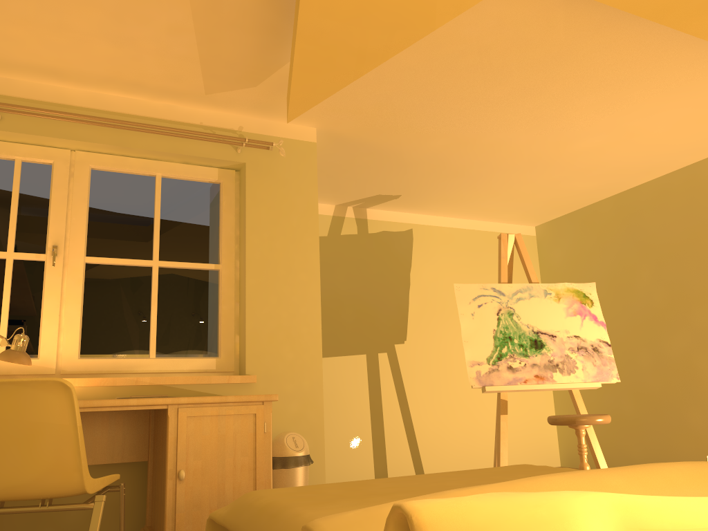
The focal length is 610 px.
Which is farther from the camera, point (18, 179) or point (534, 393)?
point (534, 393)

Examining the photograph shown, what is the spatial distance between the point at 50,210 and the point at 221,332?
44.2 inches

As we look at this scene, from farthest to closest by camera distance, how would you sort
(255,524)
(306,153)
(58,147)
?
(306,153) > (58,147) > (255,524)

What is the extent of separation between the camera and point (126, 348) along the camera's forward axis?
3319mm

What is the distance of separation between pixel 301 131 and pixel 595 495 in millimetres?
3232

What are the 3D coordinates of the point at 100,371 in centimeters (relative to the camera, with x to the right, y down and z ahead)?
(-133, 56, 321)

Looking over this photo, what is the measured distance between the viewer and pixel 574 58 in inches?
128

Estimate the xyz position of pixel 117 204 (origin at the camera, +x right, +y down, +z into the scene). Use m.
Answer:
(-1.34, -0.35, 3.46)

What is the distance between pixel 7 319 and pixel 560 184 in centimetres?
416

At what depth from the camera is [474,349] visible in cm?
400

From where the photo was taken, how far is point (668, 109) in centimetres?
387

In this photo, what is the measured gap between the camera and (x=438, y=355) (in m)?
5.58

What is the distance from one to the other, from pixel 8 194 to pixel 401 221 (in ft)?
11.1

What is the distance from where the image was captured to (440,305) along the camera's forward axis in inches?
225

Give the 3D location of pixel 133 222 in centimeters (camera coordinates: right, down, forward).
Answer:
(-125, -24, 348)

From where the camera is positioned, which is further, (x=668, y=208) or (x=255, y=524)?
(x=668, y=208)

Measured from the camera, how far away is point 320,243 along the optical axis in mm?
5332

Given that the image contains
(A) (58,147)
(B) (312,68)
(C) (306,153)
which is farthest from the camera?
(C) (306,153)

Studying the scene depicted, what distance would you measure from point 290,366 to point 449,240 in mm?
2838

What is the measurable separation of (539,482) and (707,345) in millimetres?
4006

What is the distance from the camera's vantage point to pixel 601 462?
3.89m

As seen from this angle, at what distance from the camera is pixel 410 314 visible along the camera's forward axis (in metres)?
5.56
